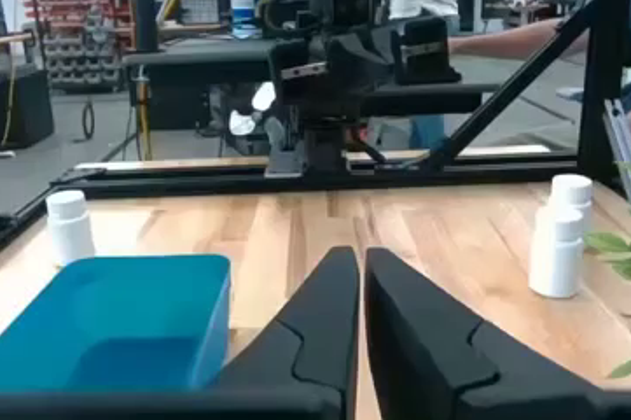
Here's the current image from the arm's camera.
- From the wrist camera's view, which side of the bottle at (558,226) faces toward the gripper: left or right?
- left
- Which side of the teal basket at (123,326) would you tap to send it toward the middle of the picture, left or right?
- left
